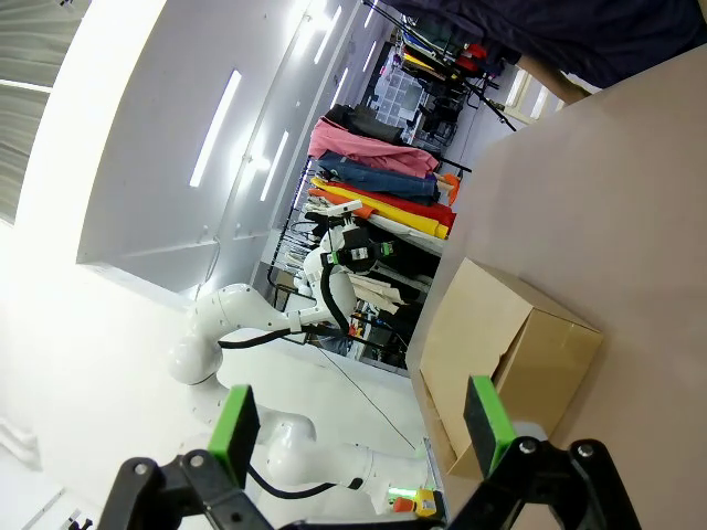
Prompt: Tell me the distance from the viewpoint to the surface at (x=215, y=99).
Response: 2.96 m

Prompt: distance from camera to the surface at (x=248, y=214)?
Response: 5.02 m

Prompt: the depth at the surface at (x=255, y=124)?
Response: 4.06 m

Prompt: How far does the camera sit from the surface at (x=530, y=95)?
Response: 2.33 m

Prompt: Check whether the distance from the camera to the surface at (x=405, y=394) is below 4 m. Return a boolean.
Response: True

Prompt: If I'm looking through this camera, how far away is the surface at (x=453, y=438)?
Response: 0.37 m

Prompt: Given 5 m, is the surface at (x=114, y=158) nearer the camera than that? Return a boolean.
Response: True

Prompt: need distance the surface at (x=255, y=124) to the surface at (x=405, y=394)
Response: 3.36 m

